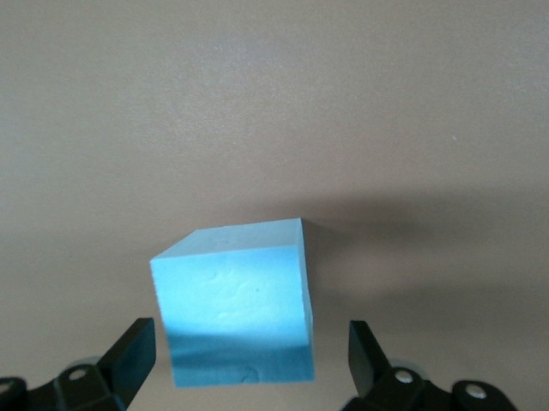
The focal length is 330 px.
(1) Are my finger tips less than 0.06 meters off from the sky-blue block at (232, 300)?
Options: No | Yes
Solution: Yes
